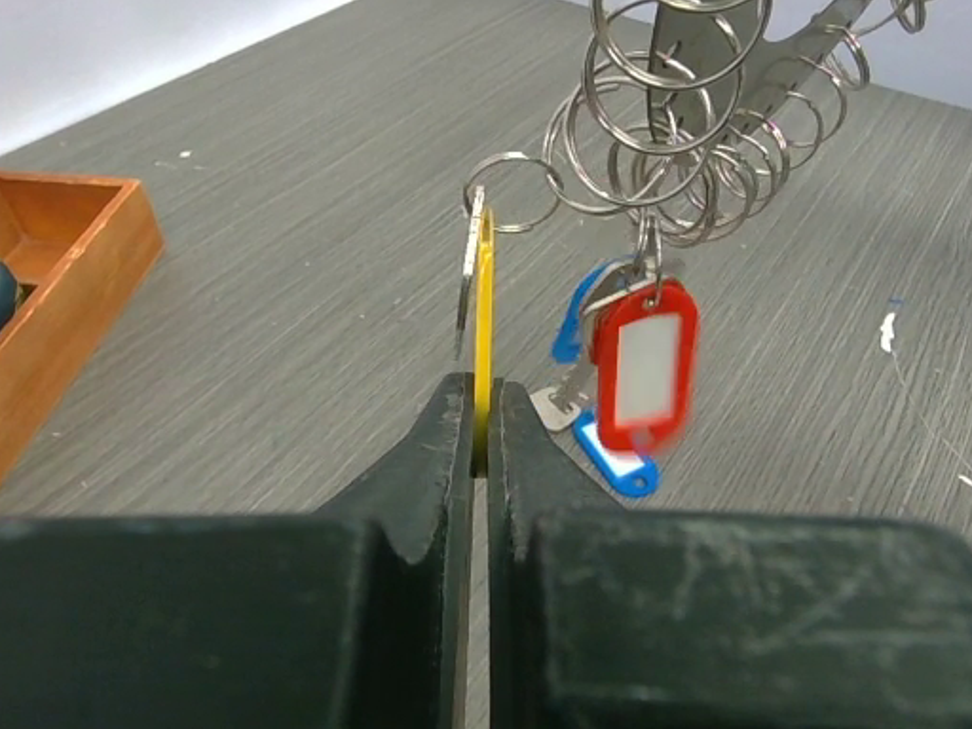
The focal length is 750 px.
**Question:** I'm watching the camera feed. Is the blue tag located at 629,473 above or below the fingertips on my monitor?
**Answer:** The blue tag located at 629,473 appears below the fingertips in the photo.

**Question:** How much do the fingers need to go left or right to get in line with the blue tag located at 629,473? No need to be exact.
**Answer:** Around 0.06 m right.

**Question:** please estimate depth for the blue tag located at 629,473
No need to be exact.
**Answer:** 0.32 m, roughly.

